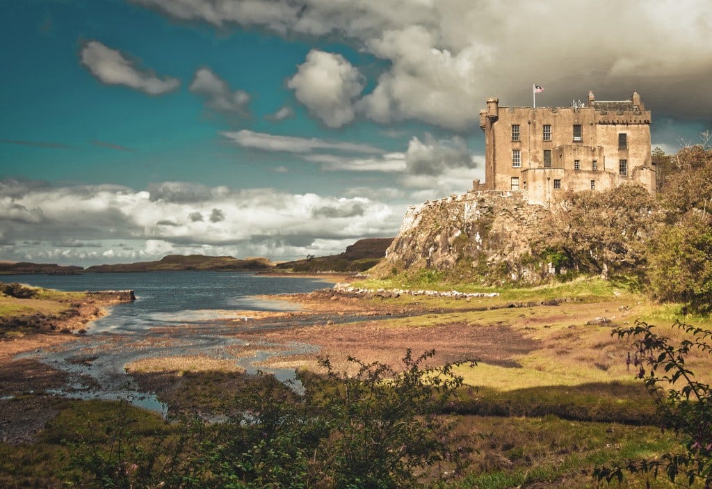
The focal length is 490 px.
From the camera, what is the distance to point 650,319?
127 ft

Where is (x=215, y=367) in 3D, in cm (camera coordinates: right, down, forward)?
(-1099, 961, 3822)

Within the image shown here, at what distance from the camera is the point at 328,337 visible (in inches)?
2020

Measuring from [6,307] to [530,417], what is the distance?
72.3 m

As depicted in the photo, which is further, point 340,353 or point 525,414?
point 340,353

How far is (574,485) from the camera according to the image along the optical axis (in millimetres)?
13422

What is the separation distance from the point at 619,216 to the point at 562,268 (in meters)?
11.3

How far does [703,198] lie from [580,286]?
64.3ft

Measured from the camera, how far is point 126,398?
97.5 feet

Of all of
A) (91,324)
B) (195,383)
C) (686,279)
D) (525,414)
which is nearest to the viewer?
(525,414)

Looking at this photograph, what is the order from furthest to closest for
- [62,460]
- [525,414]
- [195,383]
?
1. [195,383]
2. [525,414]
3. [62,460]

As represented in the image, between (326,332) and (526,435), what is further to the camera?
(326,332)

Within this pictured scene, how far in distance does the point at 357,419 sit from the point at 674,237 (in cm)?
3789

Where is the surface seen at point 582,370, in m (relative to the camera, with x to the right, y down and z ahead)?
(13.79, 7.67, 29.81)

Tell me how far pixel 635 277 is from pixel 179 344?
62397 mm

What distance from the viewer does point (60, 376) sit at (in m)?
35.8

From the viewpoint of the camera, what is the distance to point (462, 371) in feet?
104

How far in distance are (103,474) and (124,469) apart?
951mm

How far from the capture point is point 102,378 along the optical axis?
36.0m

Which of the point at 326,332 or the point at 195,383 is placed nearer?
the point at 195,383

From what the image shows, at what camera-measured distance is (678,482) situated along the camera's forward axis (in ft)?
38.0

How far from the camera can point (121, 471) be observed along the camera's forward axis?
1090 cm

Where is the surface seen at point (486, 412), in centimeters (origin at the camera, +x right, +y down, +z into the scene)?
(660, 848, 2478)
